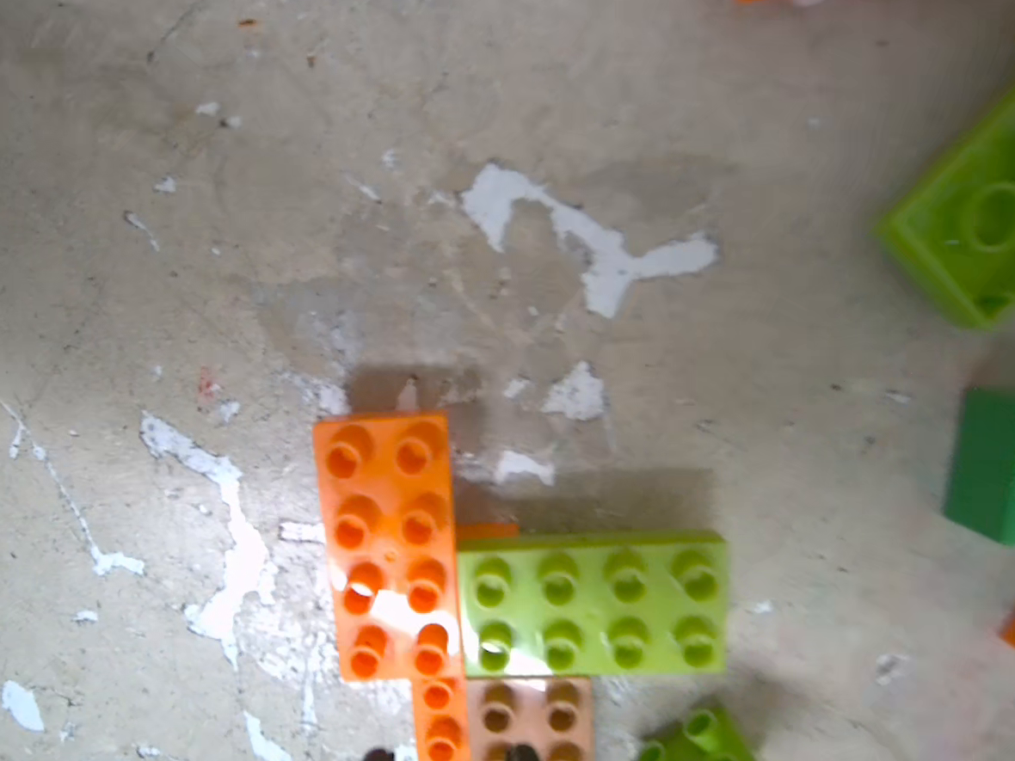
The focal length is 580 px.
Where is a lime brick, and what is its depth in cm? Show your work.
Pixel: (612, 601)
Edges: (591, 534), (594, 675)
Size in the image = sqrt((594 - 591)^2 + (675 - 534)^2) = 141 px
Physical size: about 3.3 cm
Distance = focal length * physical size / size in the image = 580 * 3.3 / 141 = 13.6 cm
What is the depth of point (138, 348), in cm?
15.5
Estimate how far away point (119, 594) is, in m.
0.171
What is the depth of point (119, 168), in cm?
14.5
